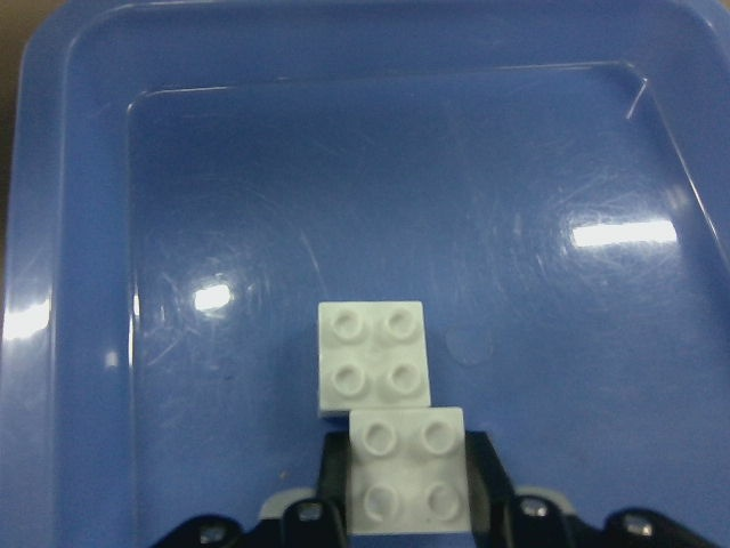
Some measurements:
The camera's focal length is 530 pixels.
Locate the blue tray and estimate the distance from the camera (centimetres).
(69, 228), 15.6cm
